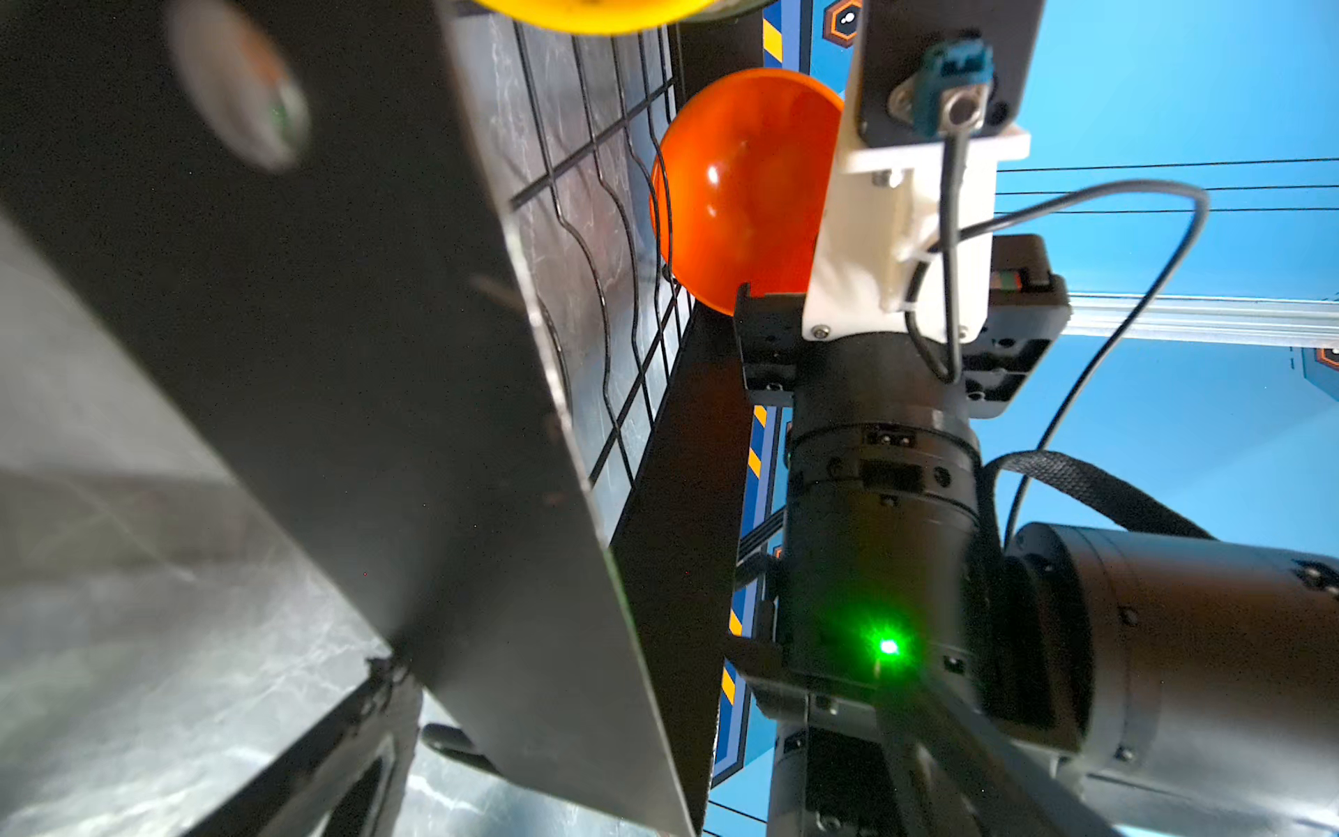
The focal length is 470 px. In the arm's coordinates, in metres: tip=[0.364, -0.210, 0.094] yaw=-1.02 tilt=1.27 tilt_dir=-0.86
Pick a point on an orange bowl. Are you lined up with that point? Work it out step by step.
Orange bowl: at (750, 137)
Where the gripper would land if lowered vertically: (340, 599)
Gap right in the picture ≈ 0.194 m
Gap up in the picture ≈ 0.126 m
Picture right, in the arm's axes = (cos(yaw), sin(yaw)) = (cos(-1.02), sin(-1.02)) = (0.523, -0.852)
Picture up, in the arm's axes = (-sin(yaw), cos(yaw)) = (0.852, 0.523)
Move = gap right × picture right + gap up × picture up = 0.194 × (0.523, -0.852) + 0.126 × (0.852, 0.523) = (0.209, -0.099) m
Target = tip + move = (0.364, -0.210) + (0.209, -0.099) = (0.573, -0.309) m
Distance to move = √(0.209² + (-0.099)²) = 0.231 m
Lined up (within 0.02 m)? 0.231 ≥ 0.02, so no
